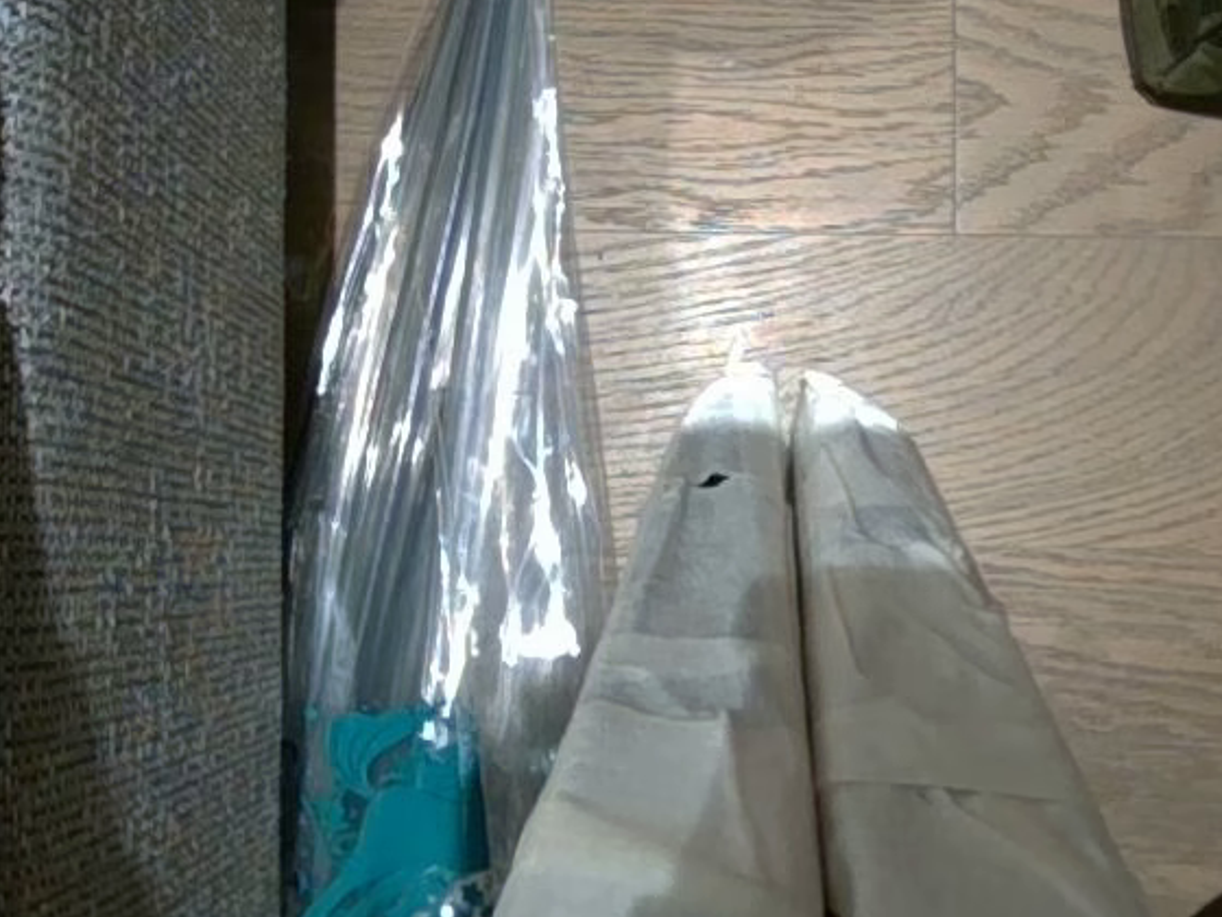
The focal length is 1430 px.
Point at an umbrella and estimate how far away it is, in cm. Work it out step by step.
Location: (446, 527)
Edges: (310, 433), (593, 439)
Size in pixels = √((593 - 310)² + (439 - 433)²) = 283 px
Real size ≈ 11.0 cm
Depth = focal length × real size / size in pixels = 1430 × 11.0 / 283 = 55.6 cm
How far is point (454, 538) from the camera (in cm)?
52.4
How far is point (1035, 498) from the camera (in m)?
0.590
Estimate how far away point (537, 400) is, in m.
0.555
